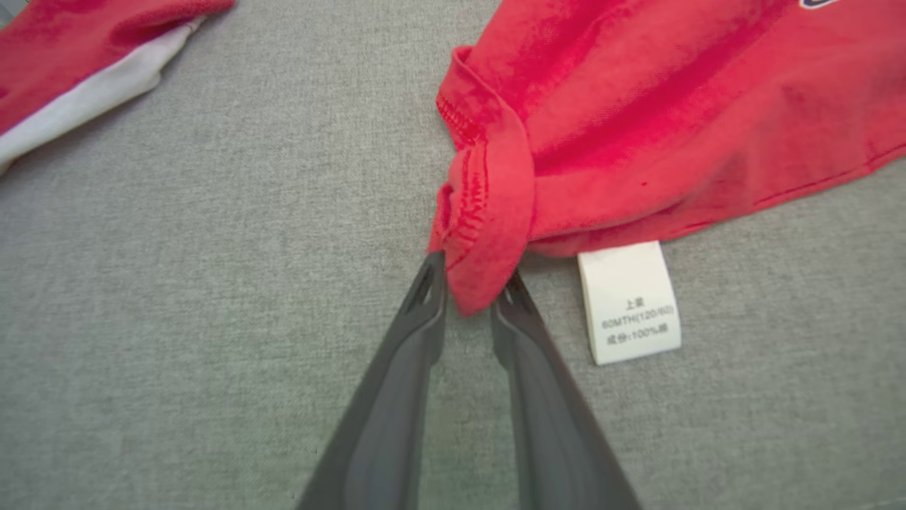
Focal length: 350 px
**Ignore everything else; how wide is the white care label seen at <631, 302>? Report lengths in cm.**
Probably around 2.6 cm.

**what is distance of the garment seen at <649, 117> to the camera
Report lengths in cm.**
Somewhere near 11.3 cm.

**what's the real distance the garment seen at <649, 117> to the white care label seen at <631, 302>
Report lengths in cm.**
Best guess: 6.2 cm.

